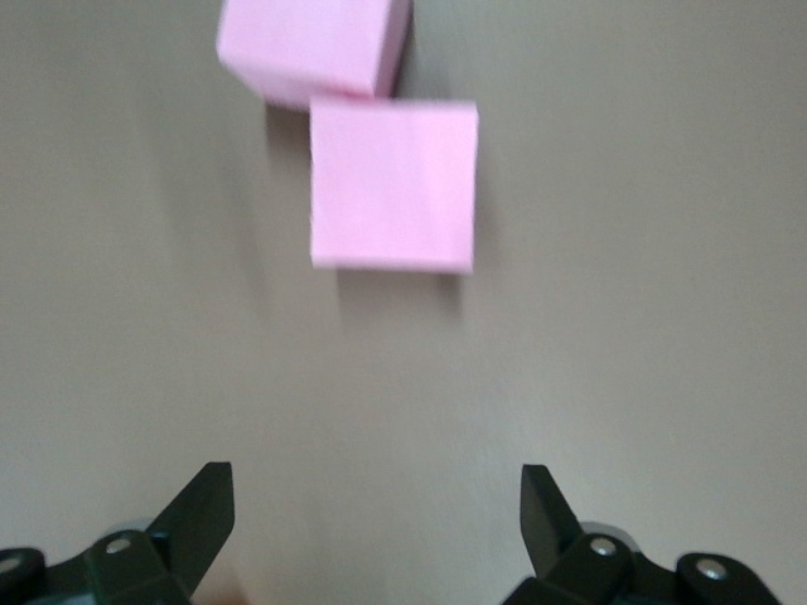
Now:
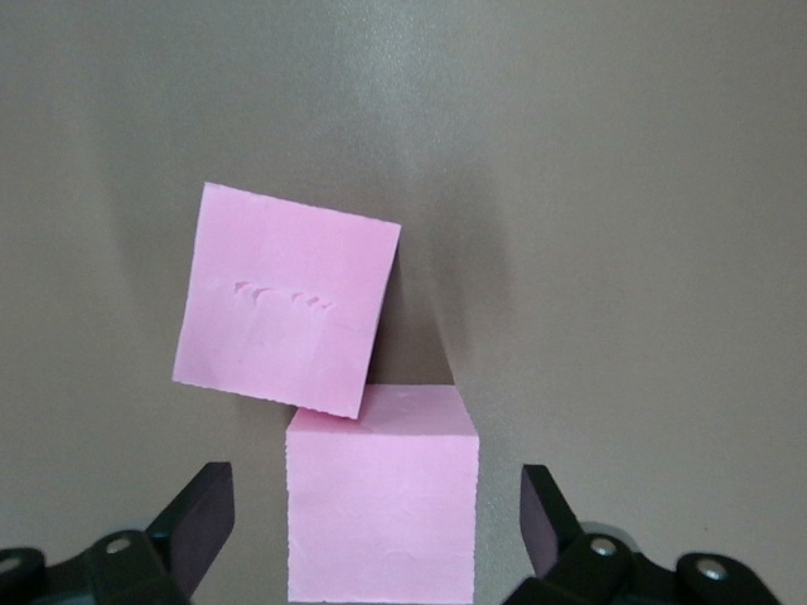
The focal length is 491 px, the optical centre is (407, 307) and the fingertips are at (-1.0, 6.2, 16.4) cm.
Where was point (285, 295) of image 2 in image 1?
out of view
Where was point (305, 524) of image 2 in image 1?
[327, 191]
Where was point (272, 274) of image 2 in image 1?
out of view
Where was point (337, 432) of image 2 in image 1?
[356, 109]
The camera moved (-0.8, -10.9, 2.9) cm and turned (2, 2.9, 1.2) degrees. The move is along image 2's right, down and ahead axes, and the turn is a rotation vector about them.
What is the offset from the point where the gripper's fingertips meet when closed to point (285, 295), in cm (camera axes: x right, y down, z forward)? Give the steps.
In image 1: out of view, so can't triangulate
Depth by eye: about 15.0 cm
Right of the camera = (x - centre x) * depth / focal length = (285 - 407) * 15.0 / 491 = -3.7 cm
Down from the camera = (y - centre y) * depth / focal length = (295 - 307) * 15.0 / 491 = -0.4 cm
From the fingertips = (right, down, depth) - fingertips = (-3.7, -0.4, 15.0) - (-1.0, 6.2, 16.4) = (-2.7, -6.6, -1.4) cm
Between the fingers? no
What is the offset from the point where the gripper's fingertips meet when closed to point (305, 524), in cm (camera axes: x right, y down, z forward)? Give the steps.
In image 1: (327, 191)
Lens distortion: small
Without the rotation = (327, 191) rotated by (-2, -2.9, -1.2) degrees = (300, 210)
Parallax in y = 210 - 524 = -314 px
Pixels from centre = 210 - 307 = -97 px
Depth = (focal length * move down - pixels from centre * move ahead) / parallax = (491 * (-10.9) - (-97) * 2.9) / (-314) = (-5351.9 - (-281.3)) / (-314) = -5070.6 / (-314) = 16.1 cm
Right of the camera = (x - centre x) * depth / focal length = (305 - 407) * 16.1 / 491 = -3.3 cm
Down from the camera = (y - centre y) * depth / focal length = (524 - 307) * 16.1 / 491 = 7.1 cm
From the fingertips = (right, down, depth) - fingertips = (-3.3, 7.1, 16.1) - (-1.0, 6.2, 16.4) = (-2.3, 0.9, -0.3) cm
Between the fingers? maybe
